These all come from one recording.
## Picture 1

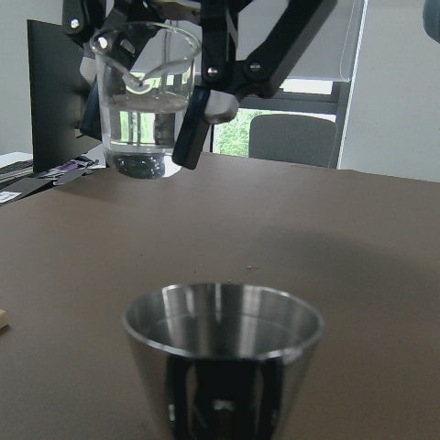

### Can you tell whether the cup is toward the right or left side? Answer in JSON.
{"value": "left"}

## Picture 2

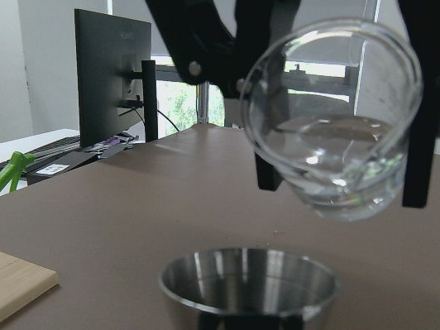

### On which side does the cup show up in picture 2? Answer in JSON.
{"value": "right"}

